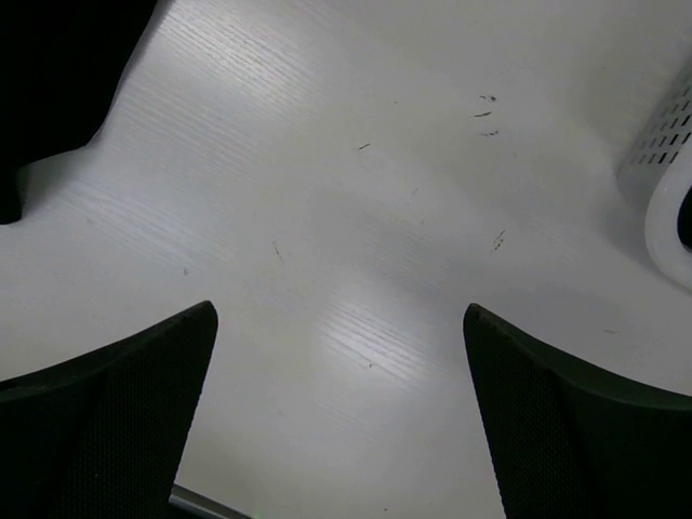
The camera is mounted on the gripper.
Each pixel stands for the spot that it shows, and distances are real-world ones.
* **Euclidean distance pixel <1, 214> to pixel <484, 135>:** 33.9 centimetres.
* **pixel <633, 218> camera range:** 30.0 centimetres.
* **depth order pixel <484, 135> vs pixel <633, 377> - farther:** Pixel <633, 377>.
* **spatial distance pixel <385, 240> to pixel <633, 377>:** 23.4 centimetres.
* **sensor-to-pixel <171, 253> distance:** 31.2 centimetres.
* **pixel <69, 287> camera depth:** 32.1 centimetres.
